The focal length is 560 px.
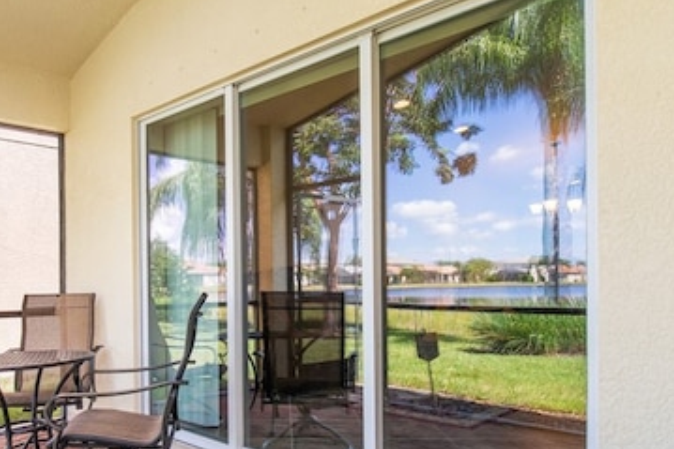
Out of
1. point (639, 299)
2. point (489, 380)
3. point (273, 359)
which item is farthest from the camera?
point (489, 380)

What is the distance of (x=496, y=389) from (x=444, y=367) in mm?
410

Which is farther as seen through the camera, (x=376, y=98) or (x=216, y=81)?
(x=216, y=81)

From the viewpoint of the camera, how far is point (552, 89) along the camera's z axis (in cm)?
299

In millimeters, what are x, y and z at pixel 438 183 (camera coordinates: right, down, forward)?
(650, -255, 3905)

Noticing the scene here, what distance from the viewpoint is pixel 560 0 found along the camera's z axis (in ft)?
7.78

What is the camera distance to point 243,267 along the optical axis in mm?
3394

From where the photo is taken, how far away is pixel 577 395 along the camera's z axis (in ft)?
7.80

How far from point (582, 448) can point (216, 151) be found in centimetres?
258

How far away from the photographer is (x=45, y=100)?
449cm

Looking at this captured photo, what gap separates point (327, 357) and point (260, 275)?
26.4 inches

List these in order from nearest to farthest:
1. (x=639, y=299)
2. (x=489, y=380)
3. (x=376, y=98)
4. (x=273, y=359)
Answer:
(x=639, y=299), (x=376, y=98), (x=273, y=359), (x=489, y=380)

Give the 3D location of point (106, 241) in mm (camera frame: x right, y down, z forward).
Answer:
(-1800, 130, 4178)

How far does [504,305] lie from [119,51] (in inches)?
130

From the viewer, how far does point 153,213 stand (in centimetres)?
402

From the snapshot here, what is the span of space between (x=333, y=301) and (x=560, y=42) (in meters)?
1.64

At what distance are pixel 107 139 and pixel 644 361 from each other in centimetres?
377

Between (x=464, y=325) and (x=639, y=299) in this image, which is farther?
(x=464, y=325)

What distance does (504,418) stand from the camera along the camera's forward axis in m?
3.57

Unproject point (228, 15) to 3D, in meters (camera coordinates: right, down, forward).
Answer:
(-0.65, -1.19, 3.35)

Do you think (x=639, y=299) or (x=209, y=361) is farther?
(x=209, y=361)

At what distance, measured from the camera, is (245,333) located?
3345 mm

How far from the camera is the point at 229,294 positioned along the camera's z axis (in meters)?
3.37
